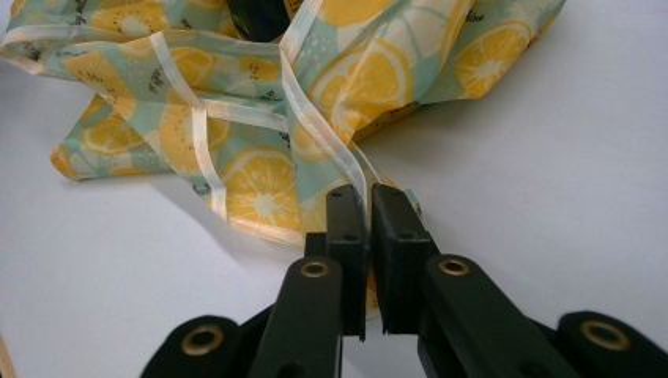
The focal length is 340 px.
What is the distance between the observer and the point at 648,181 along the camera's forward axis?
14.1cm

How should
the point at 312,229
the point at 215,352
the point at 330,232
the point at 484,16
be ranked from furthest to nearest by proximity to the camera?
the point at 484,16 → the point at 312,229 → the point at 330,232 → the point at 215,352

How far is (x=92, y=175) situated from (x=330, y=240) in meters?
0.185

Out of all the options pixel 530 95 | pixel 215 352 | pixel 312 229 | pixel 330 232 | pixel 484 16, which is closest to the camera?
pixel 215 352

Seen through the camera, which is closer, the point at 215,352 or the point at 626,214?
the point at 215,352

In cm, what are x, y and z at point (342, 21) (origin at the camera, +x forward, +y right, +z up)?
(11.8, 0.3, 5.8)

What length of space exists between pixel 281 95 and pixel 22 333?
16.2 cm

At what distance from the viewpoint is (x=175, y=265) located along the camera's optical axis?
159 millimetres

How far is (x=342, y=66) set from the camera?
0.402ft

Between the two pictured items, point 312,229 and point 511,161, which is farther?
point 511,161

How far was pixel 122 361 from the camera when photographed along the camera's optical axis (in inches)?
5.46

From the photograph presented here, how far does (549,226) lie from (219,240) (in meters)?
0.144

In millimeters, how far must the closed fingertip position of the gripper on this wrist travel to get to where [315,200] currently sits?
25

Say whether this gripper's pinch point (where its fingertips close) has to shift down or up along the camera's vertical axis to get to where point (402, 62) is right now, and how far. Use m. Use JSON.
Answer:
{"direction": "up", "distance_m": 0.051}

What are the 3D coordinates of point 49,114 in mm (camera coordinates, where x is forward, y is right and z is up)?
(249, -208, 55)

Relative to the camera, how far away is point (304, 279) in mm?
67

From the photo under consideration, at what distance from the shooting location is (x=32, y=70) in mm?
200

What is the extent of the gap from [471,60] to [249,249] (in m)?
0.134

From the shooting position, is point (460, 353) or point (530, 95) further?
point (530, 95)

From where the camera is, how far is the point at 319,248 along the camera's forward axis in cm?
8.9

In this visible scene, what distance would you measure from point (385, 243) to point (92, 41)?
0.199 metres

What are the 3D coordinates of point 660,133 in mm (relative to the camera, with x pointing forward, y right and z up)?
(153, 147, 25)

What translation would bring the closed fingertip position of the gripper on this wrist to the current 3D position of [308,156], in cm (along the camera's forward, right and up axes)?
(1.5, -1.8, 1.8)

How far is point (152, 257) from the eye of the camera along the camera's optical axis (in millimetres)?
164

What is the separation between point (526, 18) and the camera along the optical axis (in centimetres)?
15.4

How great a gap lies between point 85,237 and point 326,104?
0.149 metres

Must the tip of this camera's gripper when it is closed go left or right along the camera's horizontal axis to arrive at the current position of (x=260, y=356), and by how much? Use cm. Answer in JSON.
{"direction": "left", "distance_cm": 1.9}
